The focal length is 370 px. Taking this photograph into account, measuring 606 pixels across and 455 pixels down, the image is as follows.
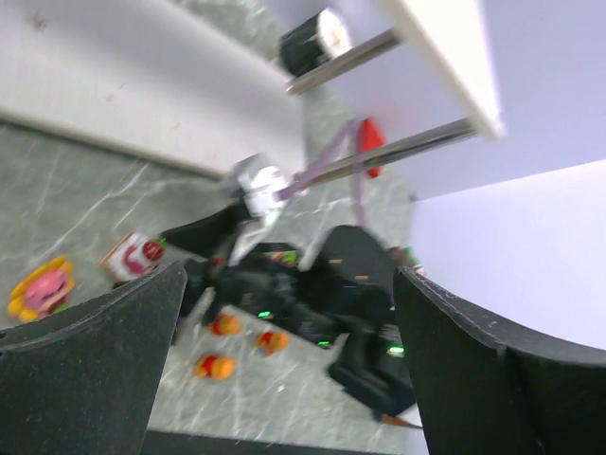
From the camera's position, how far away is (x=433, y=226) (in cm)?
107.4

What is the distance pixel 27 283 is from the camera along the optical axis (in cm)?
29.2

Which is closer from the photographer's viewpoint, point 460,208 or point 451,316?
point 451,316

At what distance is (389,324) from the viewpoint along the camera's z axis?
0.314m

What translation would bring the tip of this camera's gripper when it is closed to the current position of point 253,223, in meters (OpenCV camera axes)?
(-0.032, -0.023, 0.138)

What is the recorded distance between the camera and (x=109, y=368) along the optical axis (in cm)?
9.3

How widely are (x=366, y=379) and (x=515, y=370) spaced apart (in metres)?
0.255

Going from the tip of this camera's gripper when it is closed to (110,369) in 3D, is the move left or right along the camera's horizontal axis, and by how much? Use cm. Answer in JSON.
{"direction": "left", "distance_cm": 4.3}

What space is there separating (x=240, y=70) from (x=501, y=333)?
0.513 meters

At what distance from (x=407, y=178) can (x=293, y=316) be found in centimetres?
85.3

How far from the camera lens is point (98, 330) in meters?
0.088

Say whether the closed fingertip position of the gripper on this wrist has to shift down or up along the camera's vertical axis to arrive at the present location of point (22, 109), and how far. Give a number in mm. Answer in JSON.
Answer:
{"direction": "up", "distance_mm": 116}

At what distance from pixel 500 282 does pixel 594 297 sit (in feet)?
0.591

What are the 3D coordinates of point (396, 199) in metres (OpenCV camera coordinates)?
(0.260, -0.083, 1.021)

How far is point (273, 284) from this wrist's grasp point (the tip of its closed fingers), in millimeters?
171

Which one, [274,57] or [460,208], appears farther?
[460,208]

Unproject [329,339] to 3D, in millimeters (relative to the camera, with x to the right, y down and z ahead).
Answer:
(24, 96, 322)

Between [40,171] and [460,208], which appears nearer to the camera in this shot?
[40,171]

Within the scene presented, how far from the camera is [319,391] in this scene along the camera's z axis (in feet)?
2.057

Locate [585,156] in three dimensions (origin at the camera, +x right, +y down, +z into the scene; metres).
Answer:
(0.670, -0.172, 0.865)

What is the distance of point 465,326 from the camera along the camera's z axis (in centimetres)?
8.6

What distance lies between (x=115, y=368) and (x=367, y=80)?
83.7 cm

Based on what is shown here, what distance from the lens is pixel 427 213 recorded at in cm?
110.4

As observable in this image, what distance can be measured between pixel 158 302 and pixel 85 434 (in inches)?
1.84

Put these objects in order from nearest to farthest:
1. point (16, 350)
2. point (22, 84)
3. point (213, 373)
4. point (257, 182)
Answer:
point (16, 350) < point (257, 182) < point (22, 84) < point (213, 373)

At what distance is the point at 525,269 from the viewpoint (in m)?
0.864

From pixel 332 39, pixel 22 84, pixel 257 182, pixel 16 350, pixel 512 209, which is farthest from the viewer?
pixel 512 209
